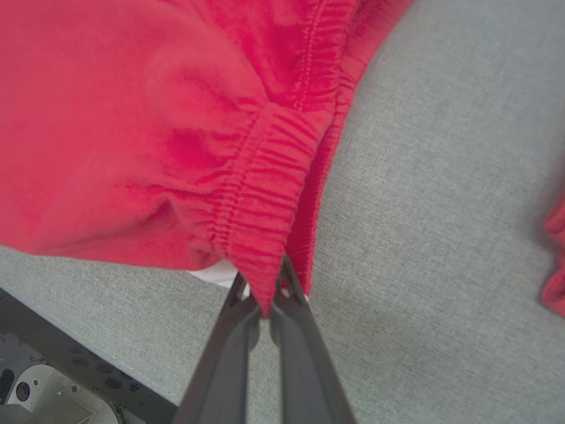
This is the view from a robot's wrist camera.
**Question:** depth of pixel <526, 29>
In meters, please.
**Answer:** roughly 0.130 meters

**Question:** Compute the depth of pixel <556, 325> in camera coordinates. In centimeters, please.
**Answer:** roughly 13.0 centimeters

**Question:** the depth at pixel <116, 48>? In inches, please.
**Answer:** roughly 4.9 inches

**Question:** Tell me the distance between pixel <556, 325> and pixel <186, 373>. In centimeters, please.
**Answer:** roughly 16.7 centimeters

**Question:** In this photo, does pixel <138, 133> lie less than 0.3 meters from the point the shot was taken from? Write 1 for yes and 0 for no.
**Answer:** 1

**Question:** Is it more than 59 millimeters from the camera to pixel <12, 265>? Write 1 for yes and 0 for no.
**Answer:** 1

